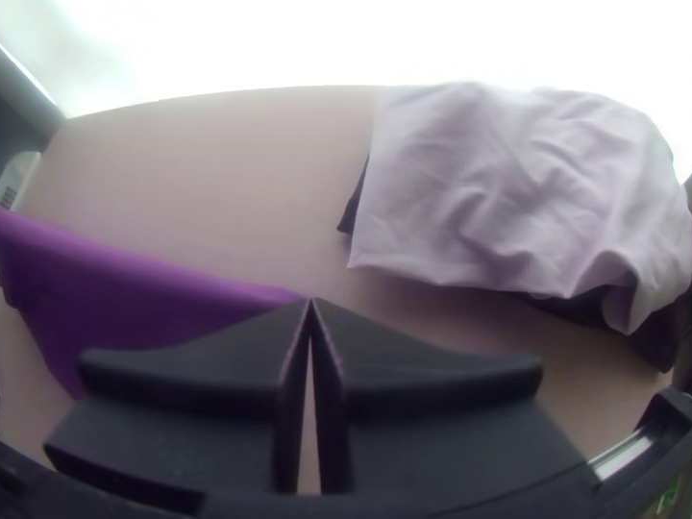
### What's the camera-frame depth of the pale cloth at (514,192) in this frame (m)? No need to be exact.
Looking through the camera, the pale cloth at (514,192) is about 0.19 metres away.

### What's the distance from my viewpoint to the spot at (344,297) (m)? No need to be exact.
In camera coordinates, the spot at (344,297) has a depth of 0.28 metres.

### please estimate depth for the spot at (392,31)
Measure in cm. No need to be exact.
The estimated depth of the spot at (392,31) from the camera is 38 centimetres.

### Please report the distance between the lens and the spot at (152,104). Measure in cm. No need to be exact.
Along the camera's viewing axis, the spot at (152,104) is 46 centimetres out.

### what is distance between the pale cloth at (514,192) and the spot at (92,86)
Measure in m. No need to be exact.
Taking depth into account, the pale cloth at (514,192) and the spot at (92,86) are 1.00 metres apart.

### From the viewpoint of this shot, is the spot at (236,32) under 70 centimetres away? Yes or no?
Yes.

